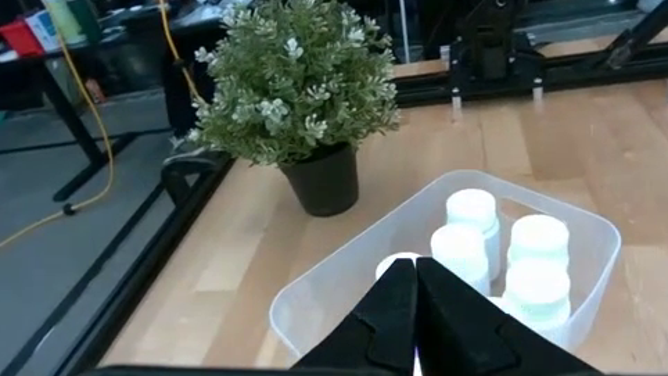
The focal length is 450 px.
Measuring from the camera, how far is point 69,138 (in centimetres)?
329.2

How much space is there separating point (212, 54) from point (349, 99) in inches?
5.05

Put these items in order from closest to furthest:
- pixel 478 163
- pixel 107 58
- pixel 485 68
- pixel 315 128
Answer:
1. pixel 315 128
2. pixel 478 163
3. pixel 485 68
4. pixel 107 58

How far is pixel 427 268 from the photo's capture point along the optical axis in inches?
3.79

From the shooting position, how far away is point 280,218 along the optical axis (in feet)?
1.629

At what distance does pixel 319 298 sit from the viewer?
0.314 m

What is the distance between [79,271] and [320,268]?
6.396 ft

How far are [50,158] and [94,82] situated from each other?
32.61 inches

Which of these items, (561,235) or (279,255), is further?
(279,255)

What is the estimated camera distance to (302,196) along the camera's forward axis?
1.529 ft

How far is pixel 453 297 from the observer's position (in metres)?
0.080

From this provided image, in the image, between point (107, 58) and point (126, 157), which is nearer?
point (126, 157)

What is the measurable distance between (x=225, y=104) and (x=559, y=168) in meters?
0.337

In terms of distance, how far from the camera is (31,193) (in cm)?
268.2

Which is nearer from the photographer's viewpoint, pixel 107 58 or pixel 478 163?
pixel 478 163

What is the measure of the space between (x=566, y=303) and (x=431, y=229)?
13.5cm

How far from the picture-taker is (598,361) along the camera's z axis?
0.280 metres

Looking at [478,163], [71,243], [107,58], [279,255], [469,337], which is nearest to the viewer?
[469,337]

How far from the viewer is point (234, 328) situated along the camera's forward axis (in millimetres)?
380

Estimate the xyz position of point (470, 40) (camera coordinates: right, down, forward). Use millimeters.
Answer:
(179, -192, 583)

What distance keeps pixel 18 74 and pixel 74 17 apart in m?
2.244

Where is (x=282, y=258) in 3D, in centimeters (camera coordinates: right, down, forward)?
(-5.0, 6.9, 44.0)

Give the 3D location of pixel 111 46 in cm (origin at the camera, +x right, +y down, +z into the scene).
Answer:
(-93.6, -59.5, 195.4)
